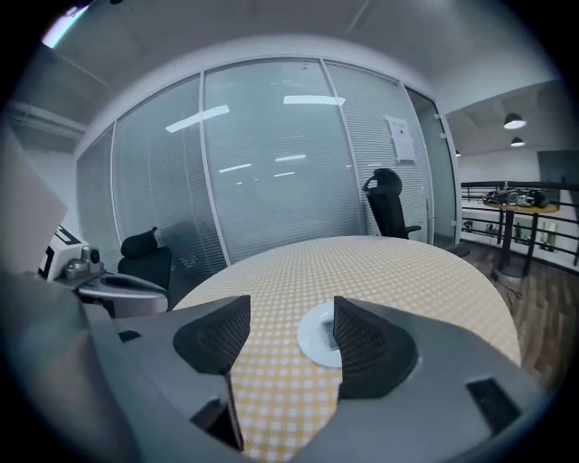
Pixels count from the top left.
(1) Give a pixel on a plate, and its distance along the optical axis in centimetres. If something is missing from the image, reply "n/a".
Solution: column 313, row 340, 20 cm
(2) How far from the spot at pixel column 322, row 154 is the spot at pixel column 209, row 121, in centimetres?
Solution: 88
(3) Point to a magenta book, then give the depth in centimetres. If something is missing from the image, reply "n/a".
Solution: n/a
